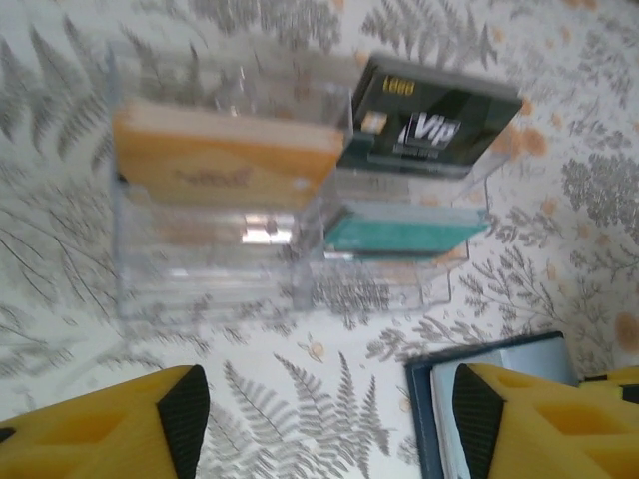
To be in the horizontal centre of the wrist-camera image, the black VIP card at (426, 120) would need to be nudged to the left.
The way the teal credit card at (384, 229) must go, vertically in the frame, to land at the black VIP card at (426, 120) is up.
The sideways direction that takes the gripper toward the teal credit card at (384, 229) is right.
